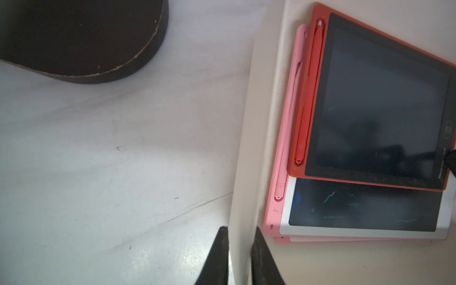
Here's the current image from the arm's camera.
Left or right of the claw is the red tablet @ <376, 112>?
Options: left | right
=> right
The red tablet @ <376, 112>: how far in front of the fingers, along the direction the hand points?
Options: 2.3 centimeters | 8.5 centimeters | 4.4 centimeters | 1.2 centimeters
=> 8.5 centimeters
